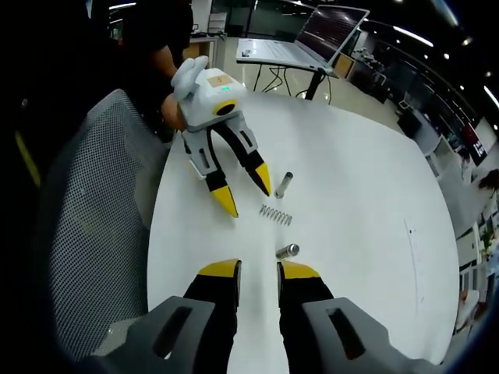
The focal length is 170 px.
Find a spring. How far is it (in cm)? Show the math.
Location: (274, 214)
Edge pixels: (260, 208), (290, 222)
Size in pixels = sqrt((290 - 260)**2 + (222 - 208)**2) = 33 px
Physical size ~ 5.3 cm
Distance = focal length * physical size / size in pixels = 170 * 5.3 / 33 = 27.3 cm
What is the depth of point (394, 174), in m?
0.383
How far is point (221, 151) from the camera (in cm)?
31.5
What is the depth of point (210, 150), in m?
0.201
